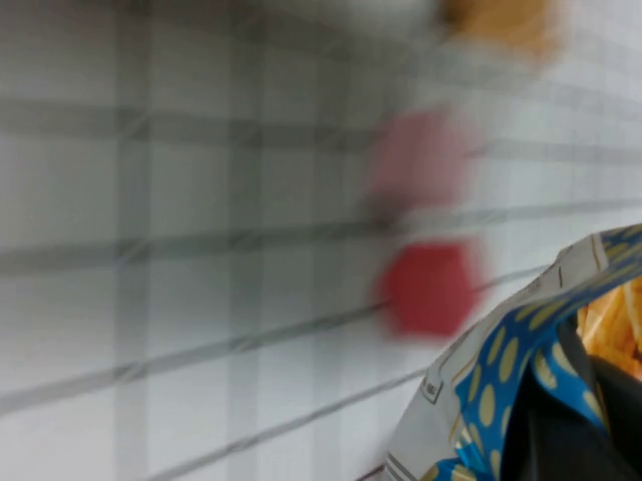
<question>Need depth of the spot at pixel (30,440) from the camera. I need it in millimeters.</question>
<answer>Approx. 195 millimeters</answer>
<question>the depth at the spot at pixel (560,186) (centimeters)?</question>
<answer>Approx. 46 centimeters</answer>
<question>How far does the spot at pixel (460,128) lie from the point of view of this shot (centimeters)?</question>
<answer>Approx. 36 centimeters</answer>
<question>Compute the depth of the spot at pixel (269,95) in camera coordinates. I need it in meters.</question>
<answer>Approx. 0.26 meters</answer>
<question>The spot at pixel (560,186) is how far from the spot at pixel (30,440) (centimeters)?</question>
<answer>Approx. 40 centimeters</answer>
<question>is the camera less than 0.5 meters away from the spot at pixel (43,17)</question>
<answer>Yes</answer>
